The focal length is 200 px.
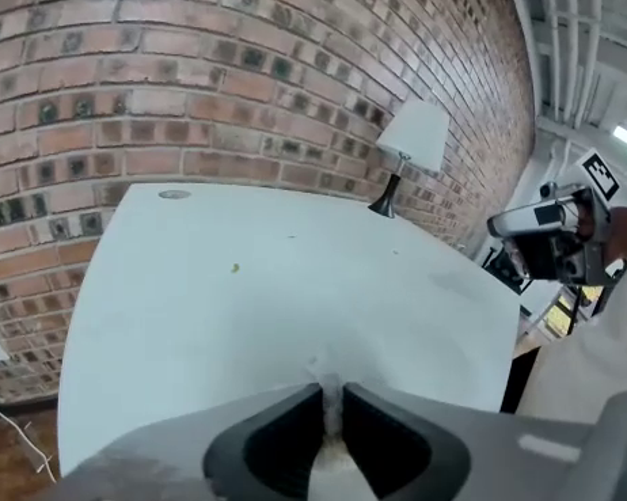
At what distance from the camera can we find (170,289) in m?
0.155

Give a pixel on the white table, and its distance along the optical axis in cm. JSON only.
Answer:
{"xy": [293, 281], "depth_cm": 21.0}

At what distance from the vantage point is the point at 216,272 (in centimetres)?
19.2

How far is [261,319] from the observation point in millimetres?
155

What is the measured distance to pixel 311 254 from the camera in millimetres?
274

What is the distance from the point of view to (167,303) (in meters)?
0.142

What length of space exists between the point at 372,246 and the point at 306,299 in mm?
217

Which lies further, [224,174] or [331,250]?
[224,174]

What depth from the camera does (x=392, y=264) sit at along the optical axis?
0.321 m

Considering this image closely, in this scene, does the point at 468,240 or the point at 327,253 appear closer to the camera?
the point at 327,253

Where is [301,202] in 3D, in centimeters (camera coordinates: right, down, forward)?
(-2.8, -11.5, 49.5)

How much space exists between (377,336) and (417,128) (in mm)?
577

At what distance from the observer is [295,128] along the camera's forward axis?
1.631 ft

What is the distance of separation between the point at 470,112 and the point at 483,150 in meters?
0.449

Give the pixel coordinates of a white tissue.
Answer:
[329, 422]

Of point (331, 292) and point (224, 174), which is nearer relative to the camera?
point (331, 292)

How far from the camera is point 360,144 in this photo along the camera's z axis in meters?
0.625

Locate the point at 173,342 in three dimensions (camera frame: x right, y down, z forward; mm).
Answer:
(-96, 59, 115)

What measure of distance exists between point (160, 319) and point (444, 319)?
0.969ft
